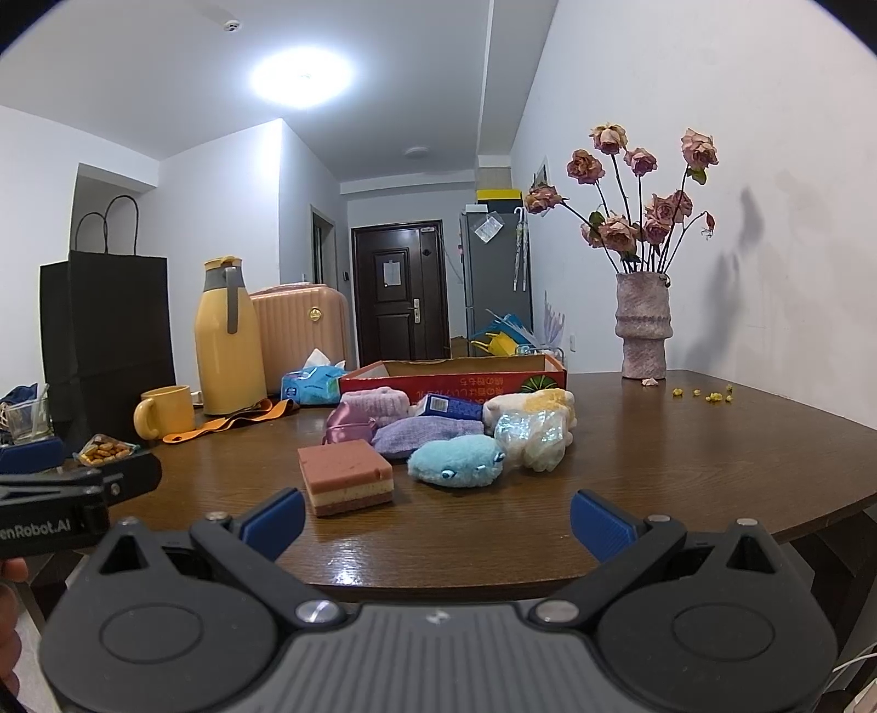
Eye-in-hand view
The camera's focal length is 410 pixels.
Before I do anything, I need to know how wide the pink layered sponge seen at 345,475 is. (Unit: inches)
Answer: Approximately 2.9 in.
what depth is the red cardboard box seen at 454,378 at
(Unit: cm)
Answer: Approximately 56.4 cm.
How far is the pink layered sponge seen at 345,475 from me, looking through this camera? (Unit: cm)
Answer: Approximately 31.7 cm.
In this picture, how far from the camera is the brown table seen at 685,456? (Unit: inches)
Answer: Approximately 14.9 in.
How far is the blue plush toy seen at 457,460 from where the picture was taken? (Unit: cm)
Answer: Approximately 34.8 cm.
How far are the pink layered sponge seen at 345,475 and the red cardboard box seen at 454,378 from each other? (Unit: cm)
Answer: Approximately 27.9 cm.
